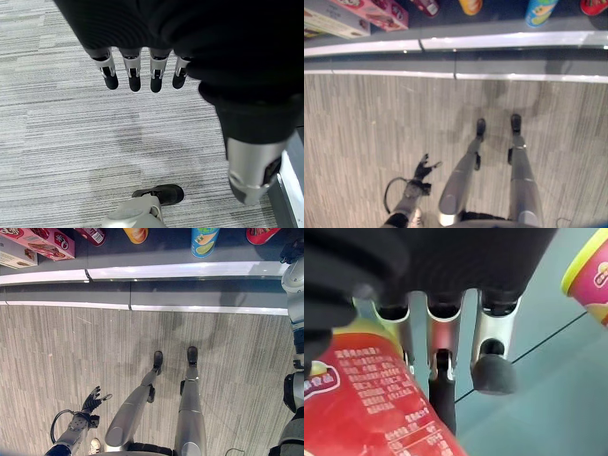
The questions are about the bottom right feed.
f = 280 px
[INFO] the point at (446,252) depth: 7 cm
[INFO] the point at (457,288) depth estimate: 8 cm
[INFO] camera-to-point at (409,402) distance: 10 cm
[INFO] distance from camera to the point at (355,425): 9 cm
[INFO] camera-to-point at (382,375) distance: 11 cm
